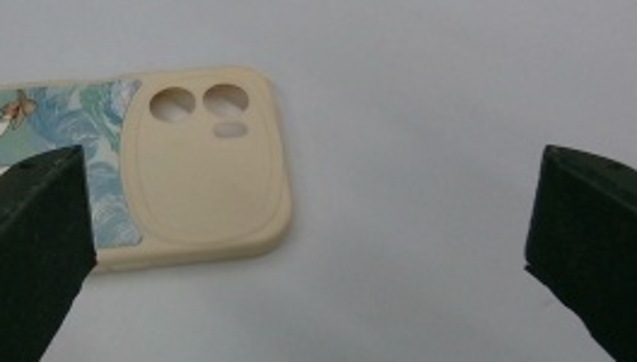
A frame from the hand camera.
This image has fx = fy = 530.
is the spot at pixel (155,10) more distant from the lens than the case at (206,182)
yep
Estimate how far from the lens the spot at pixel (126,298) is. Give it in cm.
17.5 centimeters
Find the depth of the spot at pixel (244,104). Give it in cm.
21.2 centimeters
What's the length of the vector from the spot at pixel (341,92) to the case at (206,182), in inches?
3.0 inches
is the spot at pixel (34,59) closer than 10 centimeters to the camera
nope
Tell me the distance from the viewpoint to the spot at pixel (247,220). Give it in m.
0.183 meters
